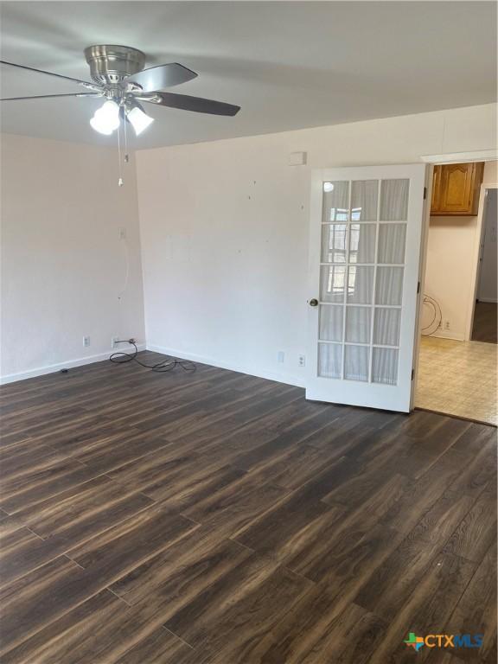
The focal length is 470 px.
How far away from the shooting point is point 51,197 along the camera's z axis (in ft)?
16.5

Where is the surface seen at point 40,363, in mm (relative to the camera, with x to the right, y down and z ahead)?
(-2318, 350, 5215)

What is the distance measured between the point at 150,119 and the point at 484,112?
2.45 meters

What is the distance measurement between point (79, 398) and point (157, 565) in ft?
8.61

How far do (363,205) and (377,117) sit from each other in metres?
0.70

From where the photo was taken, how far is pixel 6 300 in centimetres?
481

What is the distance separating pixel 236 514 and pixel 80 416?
6.71 feet

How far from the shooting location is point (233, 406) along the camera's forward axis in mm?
4336

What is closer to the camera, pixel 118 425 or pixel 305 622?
pixel 305 622

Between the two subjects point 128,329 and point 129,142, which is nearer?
point 129,142

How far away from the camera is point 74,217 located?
17.3ft

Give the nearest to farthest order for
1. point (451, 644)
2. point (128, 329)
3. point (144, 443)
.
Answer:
point (451, 644), point (144, 443), point (128, 329)

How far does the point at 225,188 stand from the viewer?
5000mm

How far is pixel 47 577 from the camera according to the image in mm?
2250

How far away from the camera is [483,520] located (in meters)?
2.65

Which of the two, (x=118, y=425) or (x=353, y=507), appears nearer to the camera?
(x=353, y=507)

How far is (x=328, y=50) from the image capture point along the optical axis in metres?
2.35

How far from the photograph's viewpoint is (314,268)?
4273 mm

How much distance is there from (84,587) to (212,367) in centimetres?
341

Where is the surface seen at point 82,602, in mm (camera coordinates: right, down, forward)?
(-743, 1206, 2098)

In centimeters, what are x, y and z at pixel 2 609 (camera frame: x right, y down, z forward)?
(-108, 121, 205)

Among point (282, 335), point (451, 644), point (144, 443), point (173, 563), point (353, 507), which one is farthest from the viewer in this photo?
point (282, 335)

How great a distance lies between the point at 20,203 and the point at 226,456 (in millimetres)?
3393
